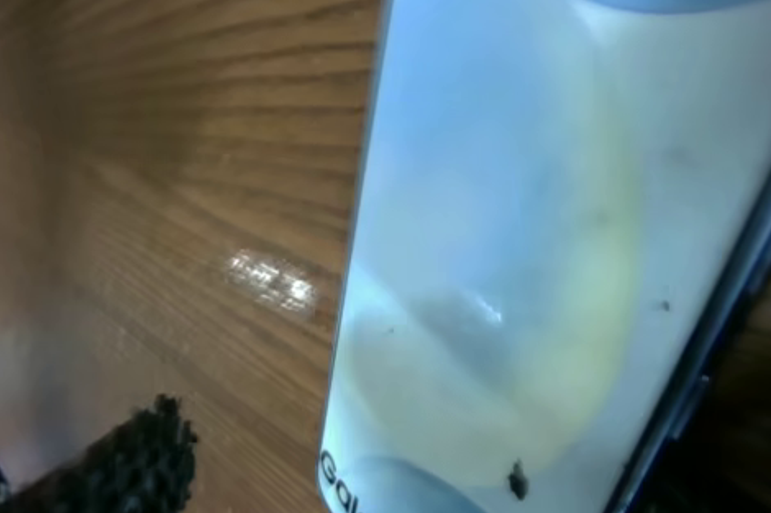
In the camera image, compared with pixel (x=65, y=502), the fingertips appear higher.
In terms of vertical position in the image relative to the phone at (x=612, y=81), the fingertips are further down.
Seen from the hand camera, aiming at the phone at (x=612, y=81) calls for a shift up.
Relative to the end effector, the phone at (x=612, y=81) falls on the right.
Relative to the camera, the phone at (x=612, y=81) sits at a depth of 8 cm.
